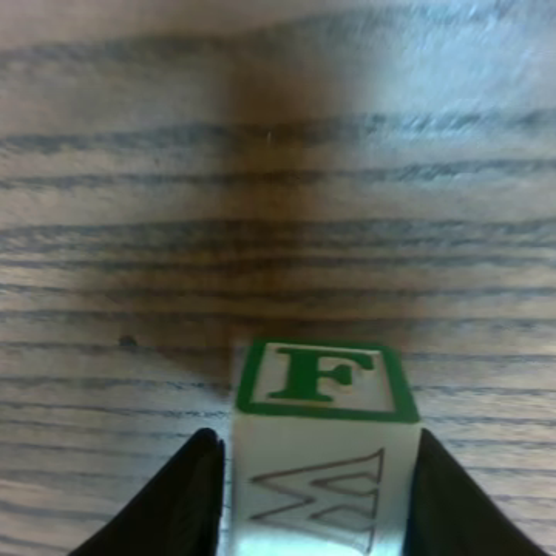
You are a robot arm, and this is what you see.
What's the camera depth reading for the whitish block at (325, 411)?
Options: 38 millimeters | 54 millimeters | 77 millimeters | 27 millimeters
77 millimeters
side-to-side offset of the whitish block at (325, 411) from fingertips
right 4 millimeters
